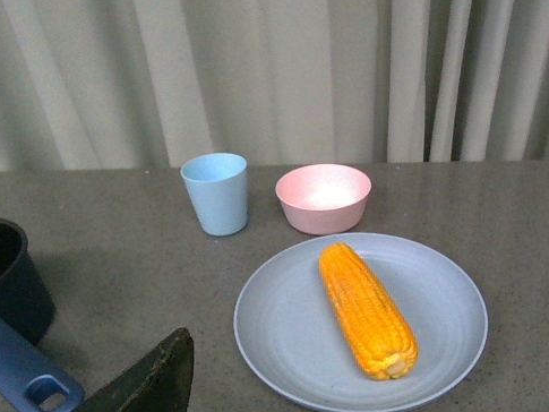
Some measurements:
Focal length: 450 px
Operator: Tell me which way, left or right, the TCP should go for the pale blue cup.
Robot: It's left for the pale blue cup.
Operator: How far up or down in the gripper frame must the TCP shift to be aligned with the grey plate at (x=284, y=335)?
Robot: Move 20.9cm down.
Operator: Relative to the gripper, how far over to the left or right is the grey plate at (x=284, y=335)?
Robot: About 5.9cm left.
